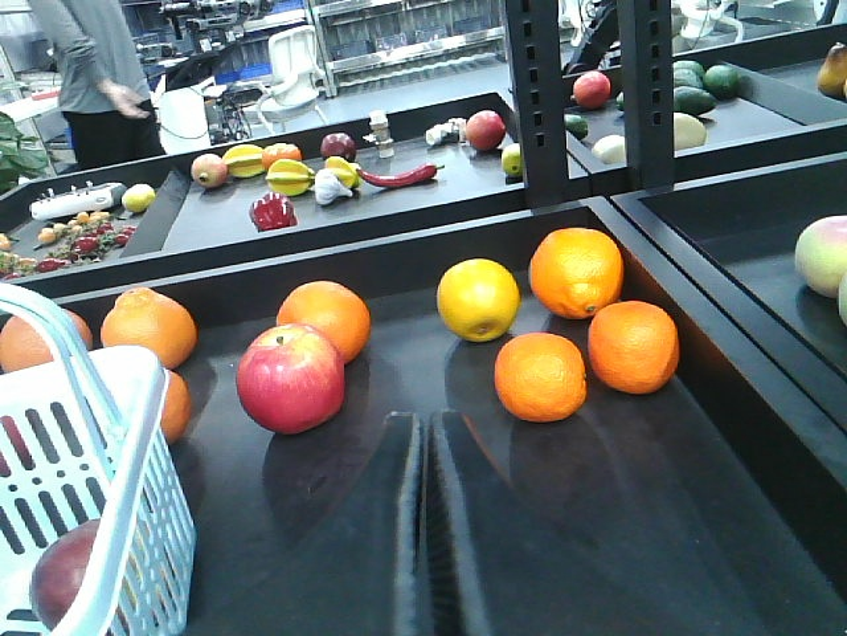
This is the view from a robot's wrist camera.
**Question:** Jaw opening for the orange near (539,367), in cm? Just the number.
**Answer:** 7.2

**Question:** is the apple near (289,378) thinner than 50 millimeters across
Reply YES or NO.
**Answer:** NO

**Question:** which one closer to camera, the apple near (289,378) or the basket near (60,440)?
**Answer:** basket

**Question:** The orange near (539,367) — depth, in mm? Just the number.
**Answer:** 515

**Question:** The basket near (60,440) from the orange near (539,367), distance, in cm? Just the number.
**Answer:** 35.4

